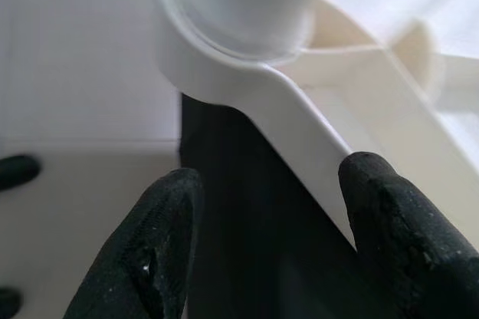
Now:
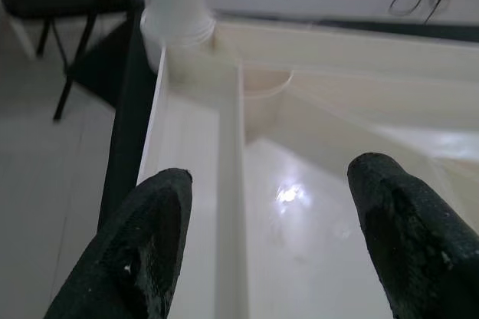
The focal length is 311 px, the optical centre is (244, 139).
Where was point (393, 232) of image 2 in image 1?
on the gripper
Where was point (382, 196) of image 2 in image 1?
on the gripper
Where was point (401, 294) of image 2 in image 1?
on the gripper
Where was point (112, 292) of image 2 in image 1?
on the gripper
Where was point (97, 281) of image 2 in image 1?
on the gripper
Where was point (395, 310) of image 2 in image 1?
on the gripper
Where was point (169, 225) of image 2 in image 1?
on the gripper
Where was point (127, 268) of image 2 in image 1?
on the gripper
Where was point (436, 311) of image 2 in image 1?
on the gripper
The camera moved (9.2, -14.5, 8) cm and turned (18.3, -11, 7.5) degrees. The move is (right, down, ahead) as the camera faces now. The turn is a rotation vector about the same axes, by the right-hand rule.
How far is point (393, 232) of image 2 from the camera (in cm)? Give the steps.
Match in image 1: it moves with the camera, so can't triangulate
Depth ≈ 7.2 cm
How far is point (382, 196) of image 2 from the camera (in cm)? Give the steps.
Match in image 1: it moves with the camera, so can't triangulate
Depth ≈ 7.7 cm
